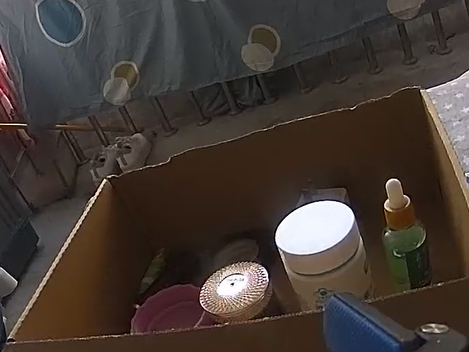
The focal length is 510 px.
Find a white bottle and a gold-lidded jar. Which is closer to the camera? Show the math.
White bottle: pixel (322, 248), depth ≈ 30.2 cm
Gold-lidded jar: pixel (235, 294), depth ≈ 40.1 cm
Compare the depths: 30.2 < 40.1
Closer to the camera: white bottle
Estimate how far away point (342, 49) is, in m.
1.907
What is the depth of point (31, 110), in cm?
230.8
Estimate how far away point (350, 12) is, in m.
1.768
